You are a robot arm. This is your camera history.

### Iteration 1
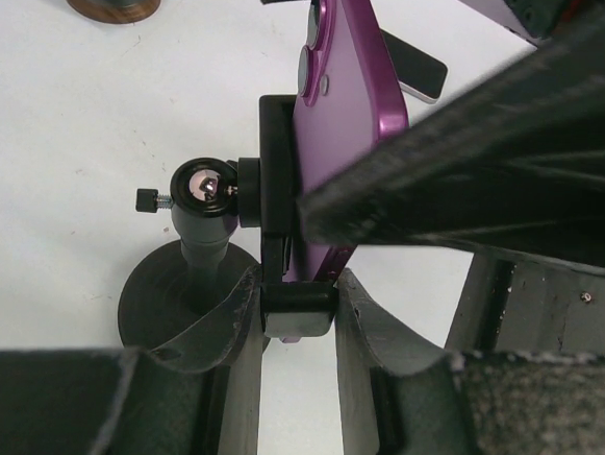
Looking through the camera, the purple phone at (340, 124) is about 10.6 centimetres away.

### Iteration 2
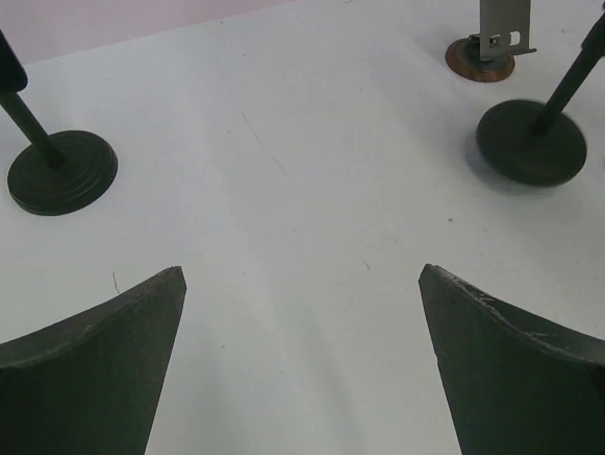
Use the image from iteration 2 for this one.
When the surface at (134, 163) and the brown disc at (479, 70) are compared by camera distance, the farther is the brown disc at (479, 70).
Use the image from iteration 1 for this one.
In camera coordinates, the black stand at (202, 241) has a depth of 17.5 centimetres.

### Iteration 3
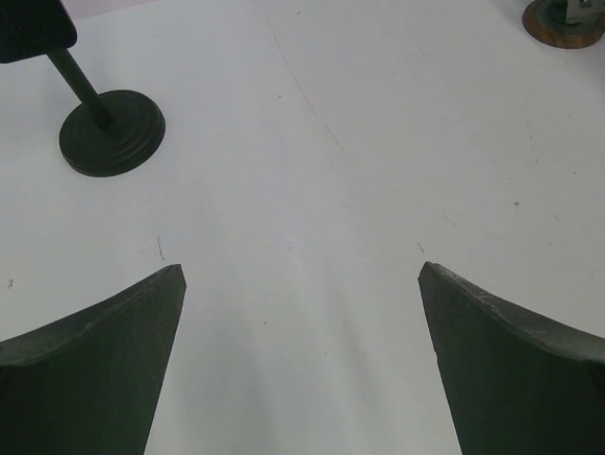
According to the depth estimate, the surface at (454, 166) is 40.5 centimetres from the camera.
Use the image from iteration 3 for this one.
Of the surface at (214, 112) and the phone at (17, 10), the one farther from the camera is the surface at (214, 112).
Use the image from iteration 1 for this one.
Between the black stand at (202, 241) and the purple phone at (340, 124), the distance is 9.3 centimetres.

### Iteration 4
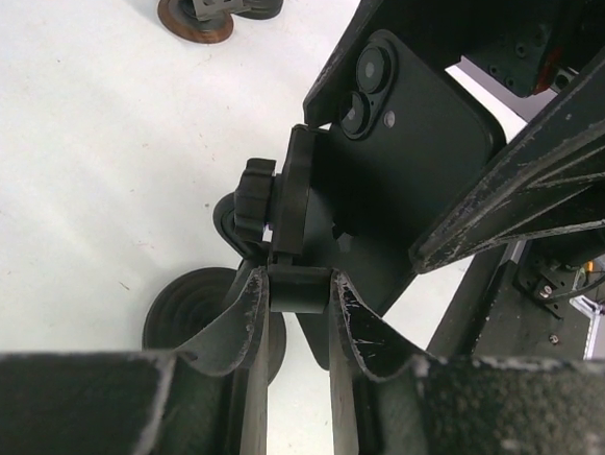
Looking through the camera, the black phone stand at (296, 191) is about 16.0 centimetres away.
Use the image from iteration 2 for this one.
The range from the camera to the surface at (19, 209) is 43.0 centimetres.
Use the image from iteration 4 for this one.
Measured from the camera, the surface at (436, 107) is 12.8 centimetres away.
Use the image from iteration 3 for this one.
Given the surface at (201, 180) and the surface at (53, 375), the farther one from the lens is the surface at (201, 180).
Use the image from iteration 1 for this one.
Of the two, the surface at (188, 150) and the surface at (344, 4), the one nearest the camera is the surface at (344, 4).
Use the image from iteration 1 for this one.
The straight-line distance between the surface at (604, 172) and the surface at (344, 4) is 7.0 centimetres.
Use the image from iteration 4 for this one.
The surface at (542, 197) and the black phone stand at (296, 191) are 8.5 centimetres apart.
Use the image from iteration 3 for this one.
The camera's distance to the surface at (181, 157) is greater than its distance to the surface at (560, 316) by 10.0 centimetres.
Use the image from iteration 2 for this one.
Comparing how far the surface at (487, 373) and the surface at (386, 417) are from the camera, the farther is the surface at (386, 417).
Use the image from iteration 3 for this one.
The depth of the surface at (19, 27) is 30.7 centimetres.
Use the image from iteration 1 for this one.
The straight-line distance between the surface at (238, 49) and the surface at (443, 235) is 41.0 centimetres.
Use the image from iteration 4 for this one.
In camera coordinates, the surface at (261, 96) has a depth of 48.7 centimetres.
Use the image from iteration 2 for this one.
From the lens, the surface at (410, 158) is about 46.8 centimetres away.
